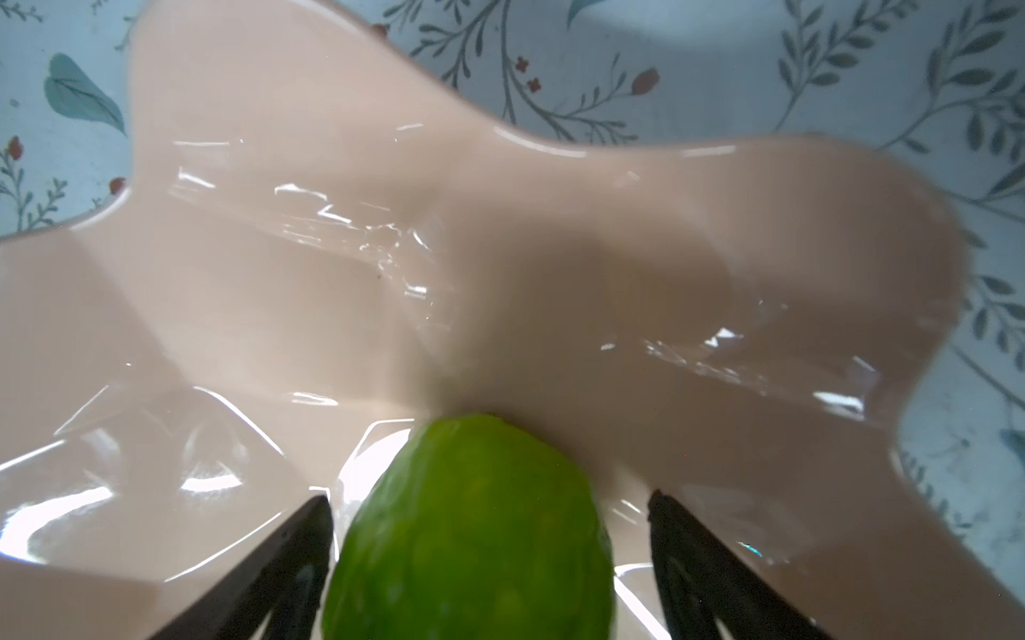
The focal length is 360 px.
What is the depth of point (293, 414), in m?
0.117
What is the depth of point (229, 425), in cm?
11.3
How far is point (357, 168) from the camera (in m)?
0.097
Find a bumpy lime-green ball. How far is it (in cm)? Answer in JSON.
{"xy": [475, 550], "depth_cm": 7.0}
